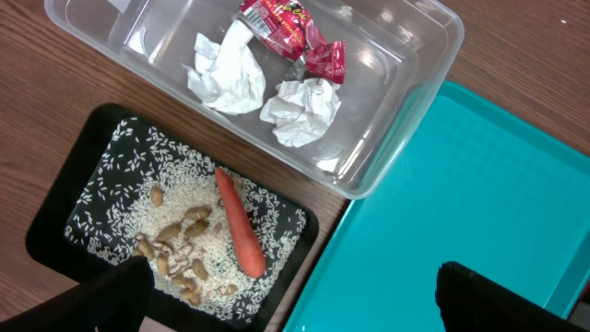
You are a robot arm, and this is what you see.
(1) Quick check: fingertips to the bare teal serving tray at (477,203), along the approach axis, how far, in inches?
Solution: Close to 9.5 in.
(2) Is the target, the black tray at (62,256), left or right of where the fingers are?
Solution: I'm going with left.
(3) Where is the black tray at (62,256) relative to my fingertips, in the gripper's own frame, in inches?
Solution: In the end effector's own frame, reaching the black tray at (62,256) takes a move of 10.7 in left, 6.8 in down and 7.5 in forward.
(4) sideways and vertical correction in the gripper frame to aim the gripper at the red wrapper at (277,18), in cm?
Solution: The in-plane displacement from the gripper axis to the red wrapper at (277,18) amounts to 2.0 cm left and 7.4 cm up.
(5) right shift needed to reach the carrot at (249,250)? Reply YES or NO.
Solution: NO.
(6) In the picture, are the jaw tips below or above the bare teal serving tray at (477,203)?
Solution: In the picture, the jaw tips are below the bare teal serving tray at (477,203).
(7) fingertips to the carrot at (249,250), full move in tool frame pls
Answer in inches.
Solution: In the end effector's own frame, reaching the carrot at (249,250) takes a move of 2.0 in left, 6.1 in down and 7.2 in forward.
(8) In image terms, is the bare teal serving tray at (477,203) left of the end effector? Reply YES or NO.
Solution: NO.
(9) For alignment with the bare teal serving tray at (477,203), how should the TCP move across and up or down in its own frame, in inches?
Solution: Move the gripper 8.8 in right and 5.1 in down.
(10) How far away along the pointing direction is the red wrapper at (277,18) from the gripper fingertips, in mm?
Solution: I'd say 284 mm.
